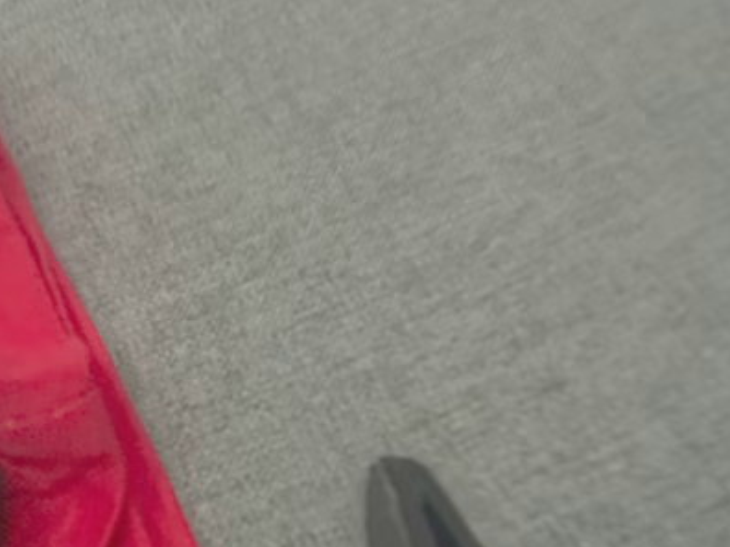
(1) How much more distant from the viewpoint is pixel (80, 11) than pixel (275, 293)? (Unit: cm)
Solution: 4.0 centimetres
(2) what is distance of pixel (515, 15) to the camera
(Unit: cm)
Solution: 13.8 centimetres
(3) Which has the larger distance to the camera, pixel (209, 503) or pixel (105, 80)?
Solution: pixel (105, 80)
(4) What's the z-distance of pixel (52, 207) from the camera? (Unit: cm)
Solution: 12.4 centimetres
(5) Estimate the camera's range to pixel (115, 371). (Unit: cm)
Solution: 10.5 centimetres
(6) Length of the straight line joining pixel (115, 371) and pixel (52, 207)? (Unit: cm)
Solution: 3.1 centimetres
